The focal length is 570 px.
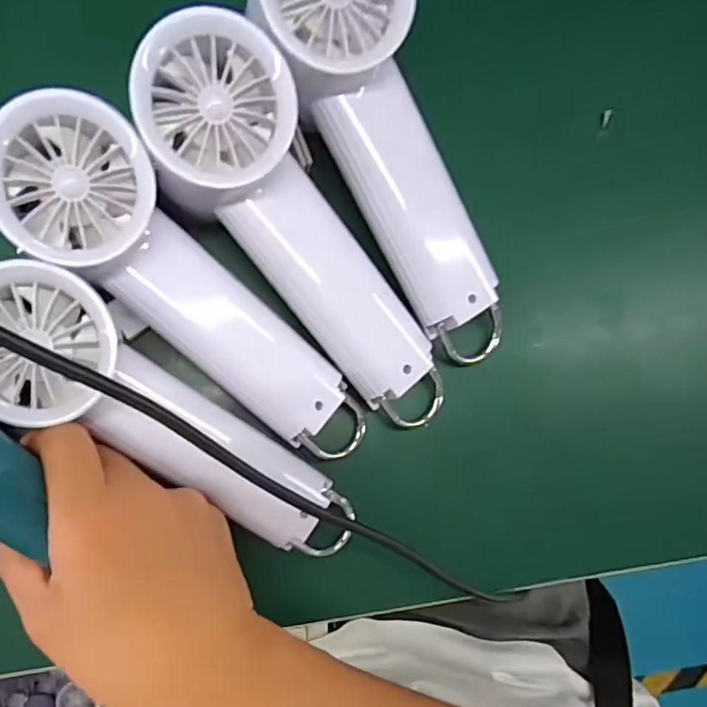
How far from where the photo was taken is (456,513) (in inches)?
15.35

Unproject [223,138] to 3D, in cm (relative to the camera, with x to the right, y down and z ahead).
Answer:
(-5.4, -8.2, 24.5)

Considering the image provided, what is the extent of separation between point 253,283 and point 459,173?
31.8 centimetres

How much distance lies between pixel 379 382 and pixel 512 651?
236 mm

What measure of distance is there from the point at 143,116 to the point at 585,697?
0.416 metres

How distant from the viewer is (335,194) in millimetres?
287

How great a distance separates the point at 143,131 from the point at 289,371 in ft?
0.362

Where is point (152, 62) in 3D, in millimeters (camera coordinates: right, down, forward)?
(-77, -103, 230)

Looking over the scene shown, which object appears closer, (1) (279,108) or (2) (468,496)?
(1) (279,108)

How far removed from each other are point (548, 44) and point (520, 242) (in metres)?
0.137

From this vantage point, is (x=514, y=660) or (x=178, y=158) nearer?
(x=178, y=158)

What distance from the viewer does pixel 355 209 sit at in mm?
291

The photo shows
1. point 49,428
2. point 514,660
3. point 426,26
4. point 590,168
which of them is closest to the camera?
point 49,428

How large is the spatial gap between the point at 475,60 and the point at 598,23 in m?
0.090

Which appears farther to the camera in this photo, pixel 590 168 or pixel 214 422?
pixel 590 168

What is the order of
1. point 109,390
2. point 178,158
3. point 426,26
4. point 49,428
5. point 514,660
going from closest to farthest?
point 109,390 → point 49,428 → point 178,158 → point 514,660 → point 426,26

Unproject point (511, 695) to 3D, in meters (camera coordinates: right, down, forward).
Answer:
(0.101, 0.222, 0.345)

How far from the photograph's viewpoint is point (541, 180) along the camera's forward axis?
0.504 m

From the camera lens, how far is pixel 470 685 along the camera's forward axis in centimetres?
34.8

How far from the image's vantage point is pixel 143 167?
23.5 centimetres

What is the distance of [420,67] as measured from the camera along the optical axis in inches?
21.44

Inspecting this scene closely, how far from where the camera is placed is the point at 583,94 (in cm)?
48.3

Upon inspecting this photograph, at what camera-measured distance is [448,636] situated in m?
0.370
